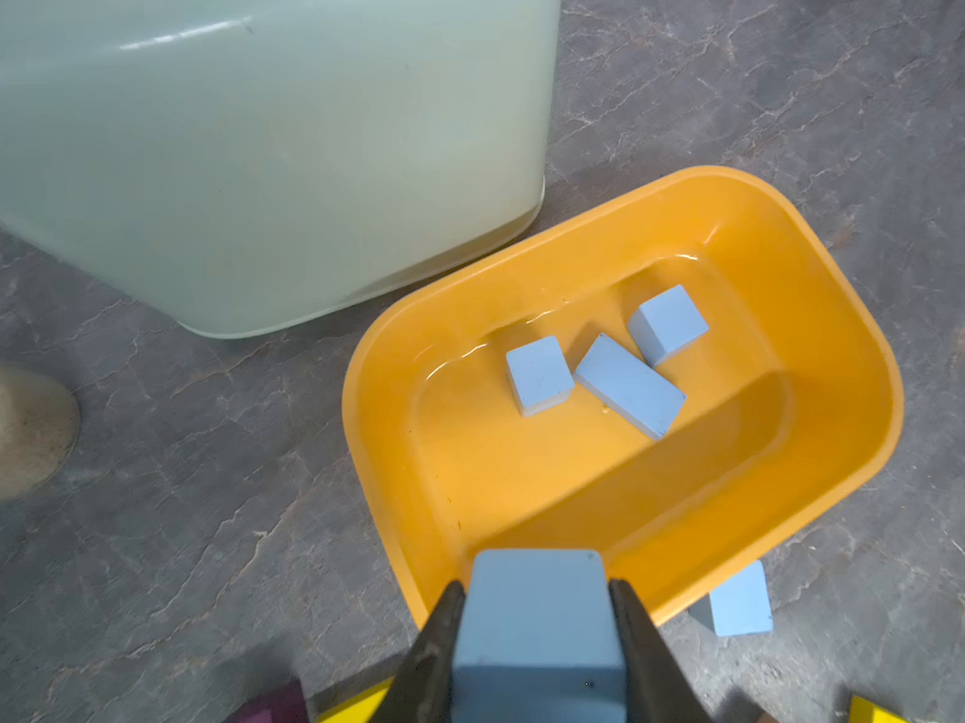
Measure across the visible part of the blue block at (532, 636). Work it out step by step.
Actual span ≈ 3.0 cm
Endpoints: (457, 636), (617, 636)
Span in pixels = 617 − 457 = 160 px
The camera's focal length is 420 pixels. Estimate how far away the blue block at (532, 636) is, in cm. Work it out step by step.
Depth = focal length × actual span / span in pixels = 420 × 3.0 / 160 = 7.9 cm
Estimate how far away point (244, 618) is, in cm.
21.2
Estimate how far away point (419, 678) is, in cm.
6.5
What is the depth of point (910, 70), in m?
0.338
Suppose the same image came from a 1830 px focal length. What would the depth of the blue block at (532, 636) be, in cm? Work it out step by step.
Depth = focal length × actual span / span in pixels = 1830 × 3.0 / 160 = 34.3 cm
